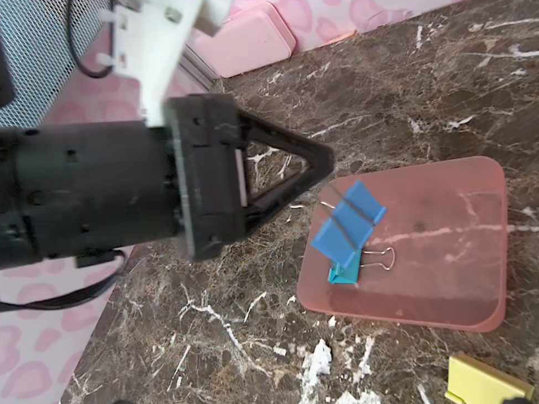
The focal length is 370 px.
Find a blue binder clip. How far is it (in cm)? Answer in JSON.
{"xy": [349, 224], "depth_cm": 26.0}
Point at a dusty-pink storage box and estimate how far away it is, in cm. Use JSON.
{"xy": [438, 244], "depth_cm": 33.6}
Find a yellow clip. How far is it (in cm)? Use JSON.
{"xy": [485, 386], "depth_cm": 25.3}
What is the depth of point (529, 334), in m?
0.267
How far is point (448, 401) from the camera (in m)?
0.279
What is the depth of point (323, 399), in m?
0.338
